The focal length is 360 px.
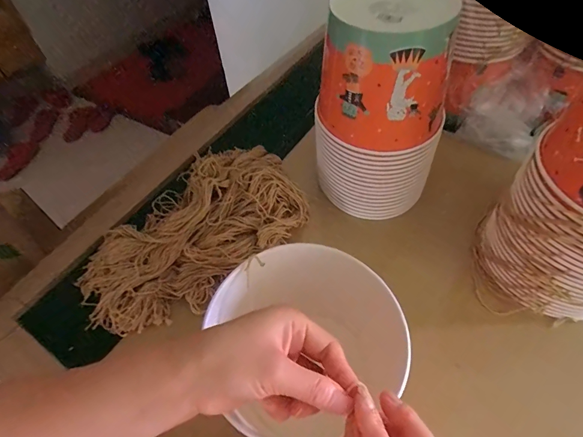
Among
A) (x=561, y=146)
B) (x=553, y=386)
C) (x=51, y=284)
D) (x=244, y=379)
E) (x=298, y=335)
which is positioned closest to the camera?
(x=244, y=379)

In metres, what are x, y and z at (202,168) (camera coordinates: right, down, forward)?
(-0.127, -0.072, 0.523)

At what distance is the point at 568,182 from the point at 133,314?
0.47 metres

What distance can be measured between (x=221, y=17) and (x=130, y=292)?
1.10 metres

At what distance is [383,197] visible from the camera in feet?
1.56

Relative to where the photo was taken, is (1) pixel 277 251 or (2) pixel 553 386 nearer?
(1) pixel 277 251

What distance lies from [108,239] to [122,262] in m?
0.06

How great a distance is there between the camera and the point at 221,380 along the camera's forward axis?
224 mm

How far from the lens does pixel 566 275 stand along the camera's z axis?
13.97 inches

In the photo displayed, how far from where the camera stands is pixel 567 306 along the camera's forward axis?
39.0cm

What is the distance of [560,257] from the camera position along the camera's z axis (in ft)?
1.15

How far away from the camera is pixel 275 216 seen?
1.566 ft

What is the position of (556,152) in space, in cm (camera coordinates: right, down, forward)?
(24.0, -6.0, 32.5)

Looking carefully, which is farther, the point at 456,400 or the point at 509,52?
the point at 509,52

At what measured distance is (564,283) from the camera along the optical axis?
14.28 inches

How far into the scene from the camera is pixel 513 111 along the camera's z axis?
580 mm

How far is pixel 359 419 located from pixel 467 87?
527 mm

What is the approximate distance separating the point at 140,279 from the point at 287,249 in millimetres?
217

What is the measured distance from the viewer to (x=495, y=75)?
0.55m

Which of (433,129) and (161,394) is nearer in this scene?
(161,394)

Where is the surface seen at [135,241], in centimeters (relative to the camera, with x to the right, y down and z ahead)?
(-20.0, 2.9, 47.3)

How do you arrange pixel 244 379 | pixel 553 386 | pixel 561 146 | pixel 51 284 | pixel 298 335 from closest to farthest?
pixel 244 379 < pixel 298 335 < pixel 561 146 < pixel 553 386 < pixel 51 284

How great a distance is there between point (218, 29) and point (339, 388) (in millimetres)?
1267
